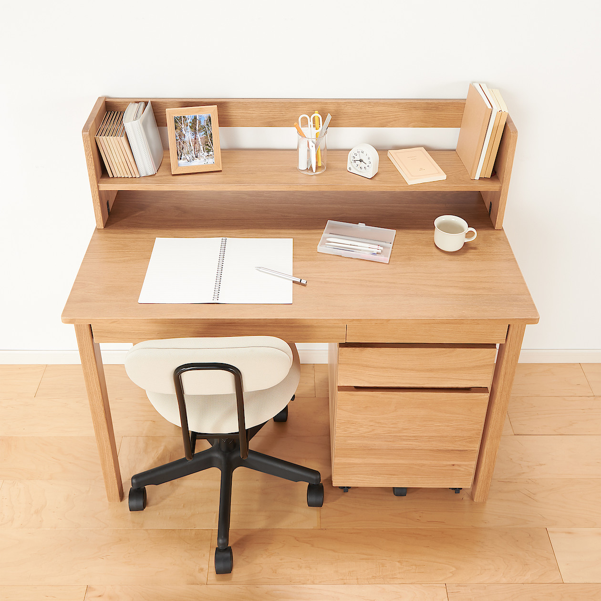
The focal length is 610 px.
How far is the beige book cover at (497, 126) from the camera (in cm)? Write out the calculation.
Edge pixels: (497, 89), (489, 177)
Real span across the view ≈ 25.1 cm
Span in pixels = sqrt((497 - 489)^2 + (177 - 89)^2) = 88 px
Distance from the camera = focal length * real span / span in pixels = 610 * 25.1 / 88 = 174.0 cm
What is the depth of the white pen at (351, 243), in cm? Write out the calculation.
Edge pixels: (326, 239), (383, 248)
Real span across the view ≈ 16.6 cm
Span in pixels = sqrt((383 - 326)^2 + (248 - 239)^2) = 58 px
Distance from the camera = focal length * real span / span in pixels = 610 * 16.6 / 58 = 174.6 cm
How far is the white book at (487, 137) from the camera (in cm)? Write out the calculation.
Edge pixels: (477, 83), (477, 179)
Real span across the view ≈ 27.2 cm
Span in pixels = 179 - 83 = 96 px
Distance from the camera = focal length * real span / span in pixels = 610 * 27.2 / 96 = 172.8 cm
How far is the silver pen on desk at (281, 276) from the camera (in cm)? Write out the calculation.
Edge pixels: (255, 267), (306, 283)
Real span across the view ≈ 14.6 cm
Span in pixels = sqrt((306 - 255)^2 + (283 - 267)^2) = 53 px
Distance from the camera = focal length * real span / span in pixels = 610 * 14.6 / 53 = 168.0 cm
